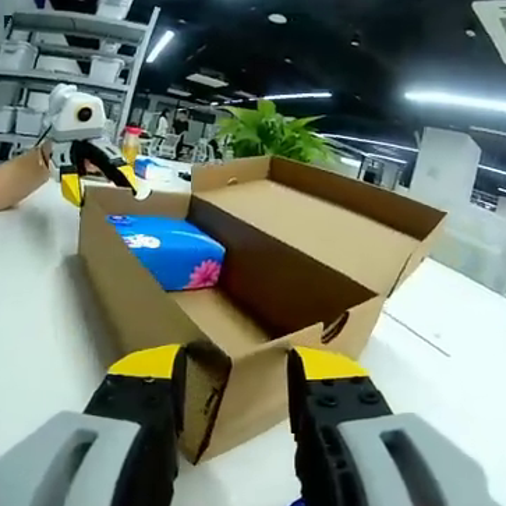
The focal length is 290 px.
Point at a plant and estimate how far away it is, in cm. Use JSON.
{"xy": [272, 135], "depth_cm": 80.6}
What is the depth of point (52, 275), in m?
0.280
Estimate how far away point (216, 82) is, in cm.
501.0
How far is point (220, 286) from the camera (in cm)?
33.7
